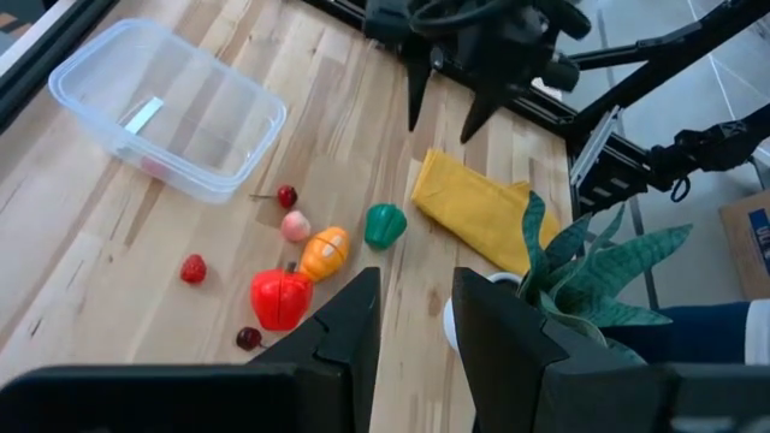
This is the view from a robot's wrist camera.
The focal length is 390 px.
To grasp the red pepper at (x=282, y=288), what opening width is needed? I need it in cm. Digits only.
5.5
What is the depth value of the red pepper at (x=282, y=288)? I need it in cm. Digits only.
36.2
